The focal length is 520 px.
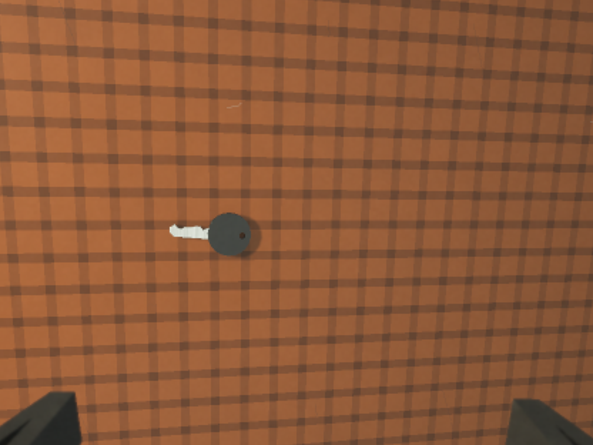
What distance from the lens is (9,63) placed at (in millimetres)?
297

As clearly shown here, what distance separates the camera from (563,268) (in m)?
0.386

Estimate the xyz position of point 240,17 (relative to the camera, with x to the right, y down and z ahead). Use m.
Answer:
(-0.034, -0.122, 0.320)

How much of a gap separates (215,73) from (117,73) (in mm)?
57

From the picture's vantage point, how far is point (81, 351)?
32.3 cm

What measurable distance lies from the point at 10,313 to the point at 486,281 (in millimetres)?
319

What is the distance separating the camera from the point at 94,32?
12.00 inches

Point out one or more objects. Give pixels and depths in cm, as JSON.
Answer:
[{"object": "key", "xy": [220, 233], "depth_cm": 32.8}]

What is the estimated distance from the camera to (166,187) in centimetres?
32.2

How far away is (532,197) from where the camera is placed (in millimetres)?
374

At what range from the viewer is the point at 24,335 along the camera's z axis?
1.033 ft

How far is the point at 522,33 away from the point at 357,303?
0.210 meters

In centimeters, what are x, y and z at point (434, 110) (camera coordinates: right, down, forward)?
(9.1, -7.3, 35.1)

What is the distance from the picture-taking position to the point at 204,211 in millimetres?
329
